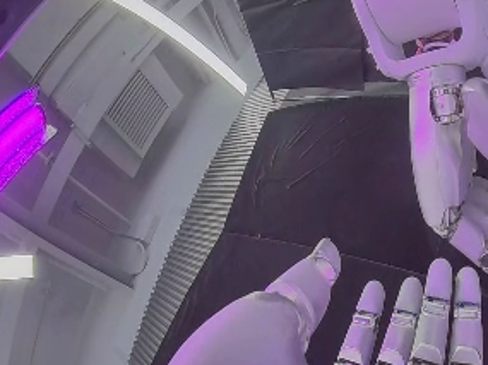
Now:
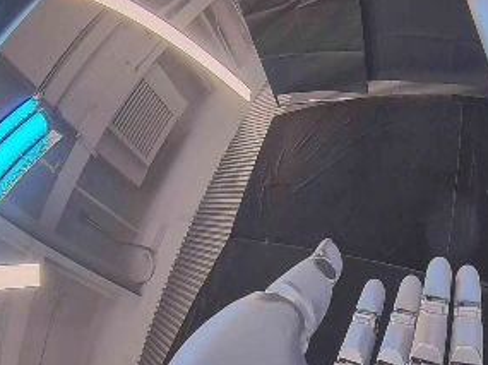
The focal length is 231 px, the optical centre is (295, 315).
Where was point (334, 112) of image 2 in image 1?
[330, 109]
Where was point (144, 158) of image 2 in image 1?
[138, 149]
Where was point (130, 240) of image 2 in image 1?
[123, 232]
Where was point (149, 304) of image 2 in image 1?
[141, 296]
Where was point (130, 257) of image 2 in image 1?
[123, 249]
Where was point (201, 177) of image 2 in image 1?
[195, 170]
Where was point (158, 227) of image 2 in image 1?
[151, 219]
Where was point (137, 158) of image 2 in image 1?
[131, 149]
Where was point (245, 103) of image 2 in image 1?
[240, 97]
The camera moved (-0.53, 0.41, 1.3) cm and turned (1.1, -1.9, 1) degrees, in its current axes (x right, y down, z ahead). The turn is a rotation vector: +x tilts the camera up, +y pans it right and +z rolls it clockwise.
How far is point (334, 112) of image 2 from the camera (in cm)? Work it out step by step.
Same point in image 1: (330, 109)
Lens distortion: too large to triangulate
Estimated depth ~ 106.2 cm
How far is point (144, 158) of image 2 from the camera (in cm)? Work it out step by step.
Same point in image 1: (138, 149)
Lens distortion: too large to triangulate
Estimated depth ~ 152.1 cm
